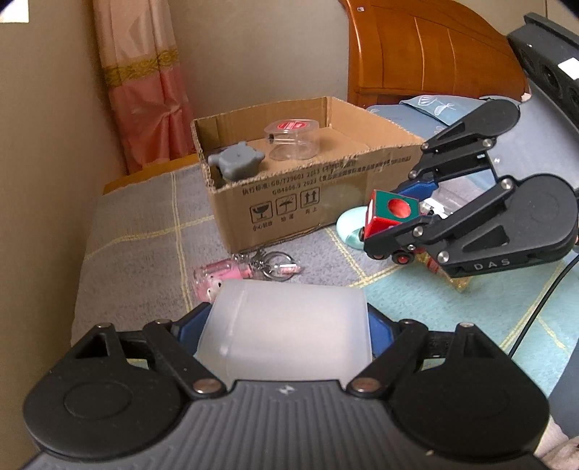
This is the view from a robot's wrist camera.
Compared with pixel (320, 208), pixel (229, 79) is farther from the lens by 0.657 m.
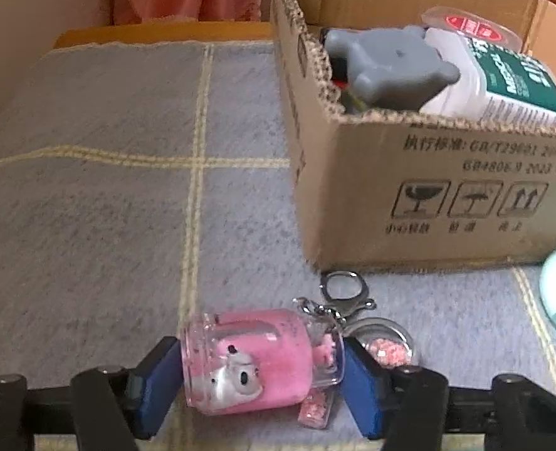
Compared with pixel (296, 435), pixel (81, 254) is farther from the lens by 0.042 m.
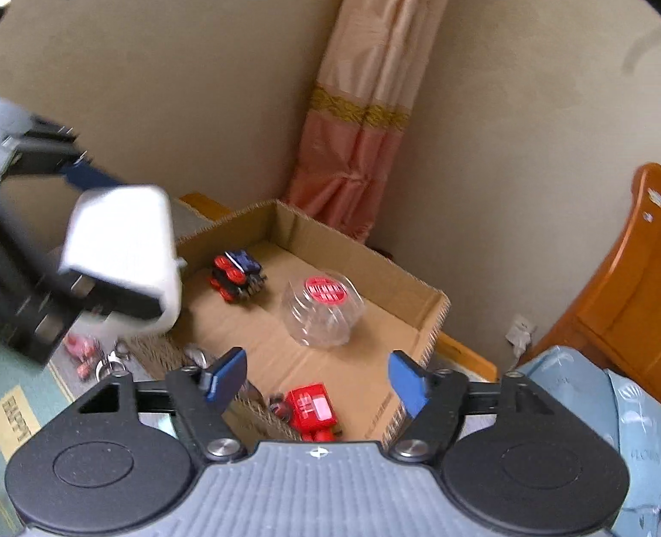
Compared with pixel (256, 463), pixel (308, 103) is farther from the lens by 0.707 m.
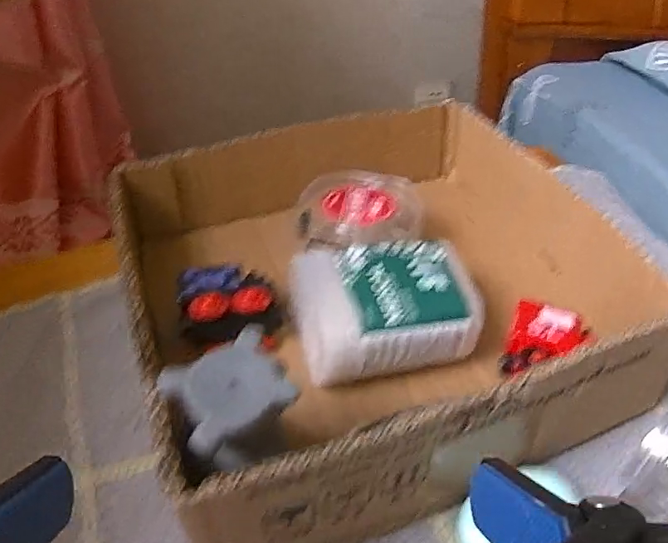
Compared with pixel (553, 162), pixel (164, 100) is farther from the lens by 0.518 m.
